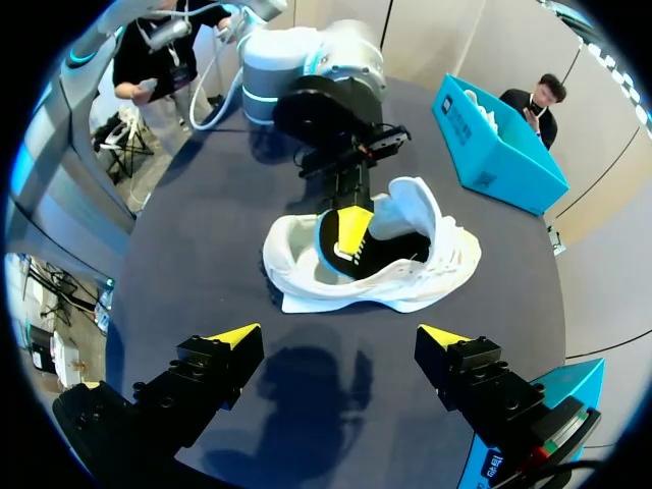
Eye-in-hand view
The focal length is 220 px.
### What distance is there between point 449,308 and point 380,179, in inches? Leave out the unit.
9.5

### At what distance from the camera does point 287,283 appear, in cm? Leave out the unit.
18.9

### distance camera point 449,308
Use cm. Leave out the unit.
27.7

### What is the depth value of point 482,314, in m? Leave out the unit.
0.278

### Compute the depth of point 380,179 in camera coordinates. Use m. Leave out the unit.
0.361

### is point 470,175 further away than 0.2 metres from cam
yes

